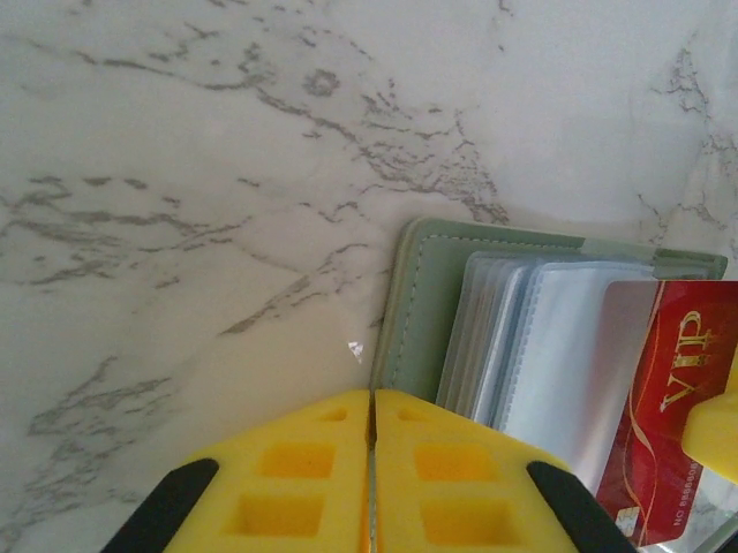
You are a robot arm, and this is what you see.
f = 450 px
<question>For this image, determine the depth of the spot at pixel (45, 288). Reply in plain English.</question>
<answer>Measured from the camera, the spot at pixel (45, 288) is 6 centimetres away.</answer>
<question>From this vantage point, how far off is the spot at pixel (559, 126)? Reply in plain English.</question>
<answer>The range from the camera to the spot at pixel (559, 126) is 10 centimetres.</answer>
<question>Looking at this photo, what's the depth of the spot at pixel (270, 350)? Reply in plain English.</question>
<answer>From the viewpoint of this photo, the spot at pixel (270, 350) is 8 centimetres away.</answer>
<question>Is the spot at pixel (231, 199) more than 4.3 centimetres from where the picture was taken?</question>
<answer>yep</answer>
